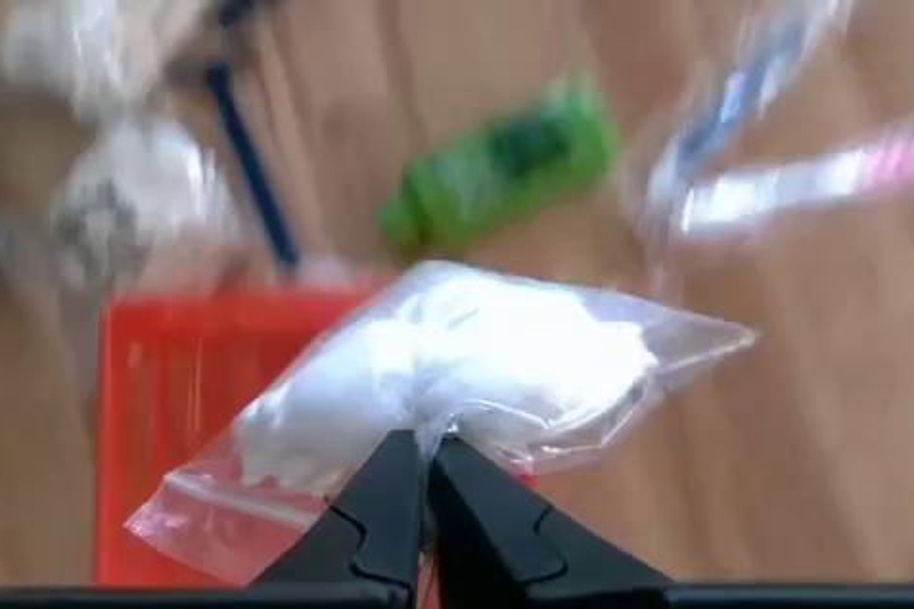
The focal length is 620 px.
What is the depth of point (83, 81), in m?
0.257
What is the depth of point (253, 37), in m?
0.279
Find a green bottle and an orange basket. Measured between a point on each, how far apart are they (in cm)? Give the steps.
Green bottle: pixel (533, 159), depth ≈ 23.5 cm
Orange basket: pixel (196, 355), depth ≈ 23.7 cm
Gap across the image ≈ 14.8 cm
Depth gap = 23.7 - 23.5 = 0.2 cm
Total distance = √(gap across the image² + depth gap²) = √(14.8² + 0.2²) = 14.8 cm
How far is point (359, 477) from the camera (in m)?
0.083
